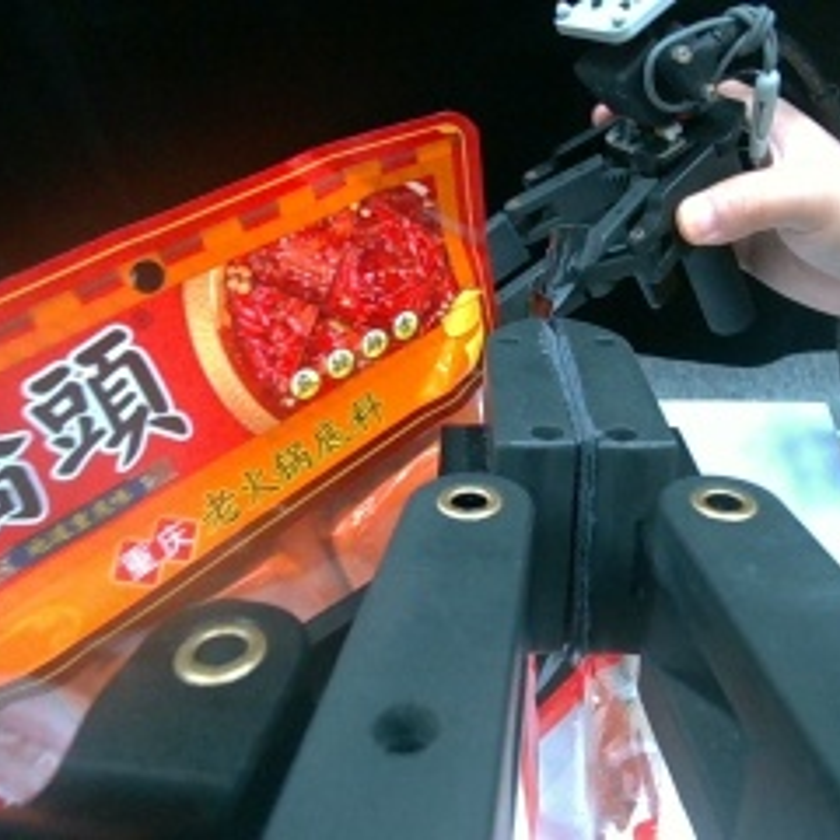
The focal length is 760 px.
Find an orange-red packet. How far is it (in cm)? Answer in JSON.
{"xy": [82, 432], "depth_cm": 17.5}
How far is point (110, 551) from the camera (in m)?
0.185
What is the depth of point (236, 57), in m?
1.021
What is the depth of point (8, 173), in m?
1.212
